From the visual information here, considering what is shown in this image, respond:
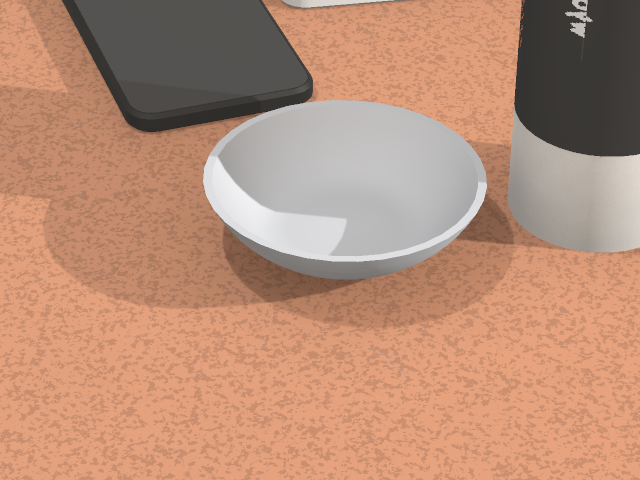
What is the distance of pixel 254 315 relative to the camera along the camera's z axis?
32.06 inches

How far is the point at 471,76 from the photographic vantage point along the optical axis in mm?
936

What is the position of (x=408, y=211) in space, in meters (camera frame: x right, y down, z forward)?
(0.031, -0.010, 0.857)

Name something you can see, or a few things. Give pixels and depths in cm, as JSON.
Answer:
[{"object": "bowl", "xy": [344, 187], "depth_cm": 86.8}]

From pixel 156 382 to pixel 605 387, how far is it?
14.4 centimetres

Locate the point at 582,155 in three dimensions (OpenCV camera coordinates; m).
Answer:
(0.088, -0.028, 0.823)

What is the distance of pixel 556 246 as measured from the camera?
0.848m

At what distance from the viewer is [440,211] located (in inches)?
33.41

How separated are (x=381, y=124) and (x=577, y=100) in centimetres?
8.8

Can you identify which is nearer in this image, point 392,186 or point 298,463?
point 298,463

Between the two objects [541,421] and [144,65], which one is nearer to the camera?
[541,421]

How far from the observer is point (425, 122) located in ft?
2.838

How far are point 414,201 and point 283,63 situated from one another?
0.097 meters

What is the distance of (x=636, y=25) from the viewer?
31.18 inches

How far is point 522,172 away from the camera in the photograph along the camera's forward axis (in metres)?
0.846

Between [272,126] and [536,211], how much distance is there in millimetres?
98

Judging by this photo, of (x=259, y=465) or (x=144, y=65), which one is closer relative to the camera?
(x=259, y=465)

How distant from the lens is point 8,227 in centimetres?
85.2
